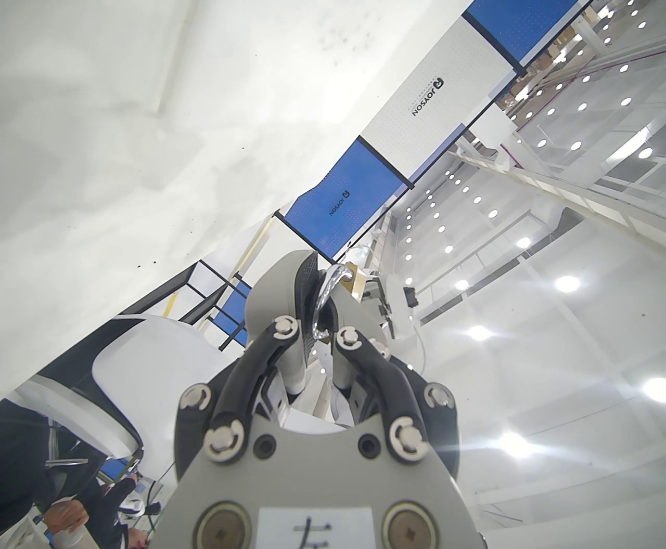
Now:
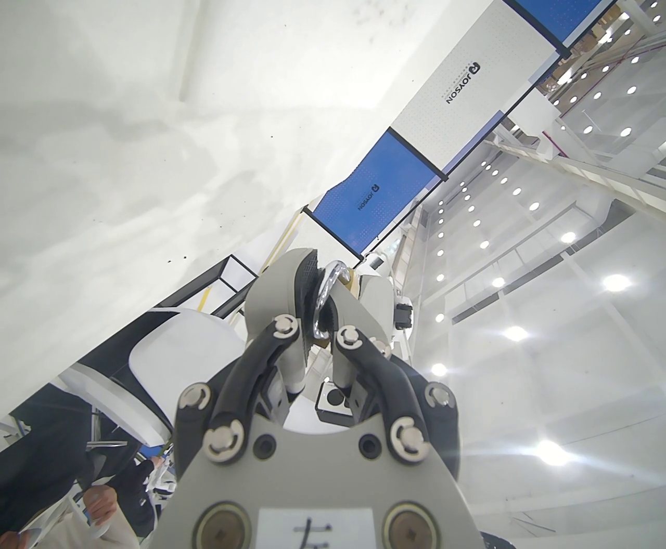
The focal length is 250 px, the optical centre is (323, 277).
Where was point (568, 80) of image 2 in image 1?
[525, 96]
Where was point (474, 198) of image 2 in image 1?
[439, 205]
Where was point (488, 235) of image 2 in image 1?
[452, 240]
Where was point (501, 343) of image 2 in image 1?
[465, 343]
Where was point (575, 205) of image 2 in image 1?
[529, 212]
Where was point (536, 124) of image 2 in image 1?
[494, 137]
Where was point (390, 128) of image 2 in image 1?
[360, 136]
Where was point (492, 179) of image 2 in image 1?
[455, 187]
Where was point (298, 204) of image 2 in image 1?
[270, 209]
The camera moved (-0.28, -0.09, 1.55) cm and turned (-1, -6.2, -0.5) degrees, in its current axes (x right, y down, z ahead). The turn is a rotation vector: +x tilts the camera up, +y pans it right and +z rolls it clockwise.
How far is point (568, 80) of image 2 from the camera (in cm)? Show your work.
In image 1: (525, 96)
Lens distortion: too large to triangulate
Depth ≈ 539.5 cm
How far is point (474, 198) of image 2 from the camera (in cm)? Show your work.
In image 1: (439, 205)
Lens distortion: small
Corrected for the turn = (439, 205) rotated by (1, 6.2, 0.5) degrees = (475, 197)
Disparity in x = 475 - 474 = 1 px, too small to triangulate
Depth ≈ 873.7 cm
